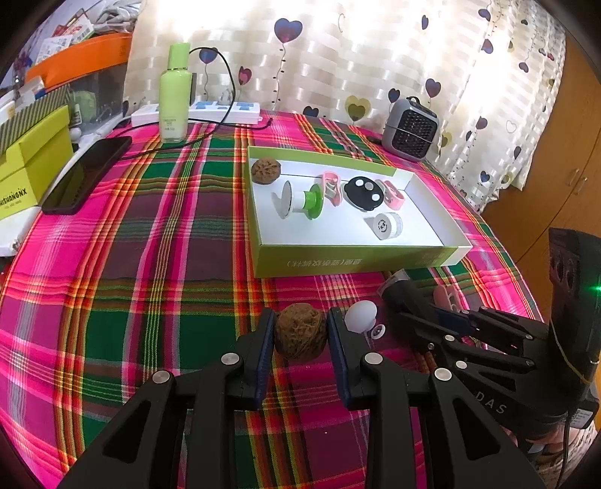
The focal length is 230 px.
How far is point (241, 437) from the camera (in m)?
0.096
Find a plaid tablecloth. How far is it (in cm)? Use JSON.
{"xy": [150, 263], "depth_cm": 15.0}
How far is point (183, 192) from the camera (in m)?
0.210
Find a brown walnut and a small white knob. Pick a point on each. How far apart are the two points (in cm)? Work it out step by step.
Brown walnut: at (299, 331), depth ≈ 10.4 cm
Small white knob: at (361, 315), depth ≈ 14.4 cm
Gap across the image ≈ 4.0 cm
Depth gap = 14.4 − 10.4 = 4.0 cm
Total distance = √(gap across the image² + depth gap²) = √(4.0² + 4.0²) = 5.7 cm
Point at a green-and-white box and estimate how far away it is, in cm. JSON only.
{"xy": [357, 260], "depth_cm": 17.6}
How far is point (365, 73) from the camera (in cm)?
44.4
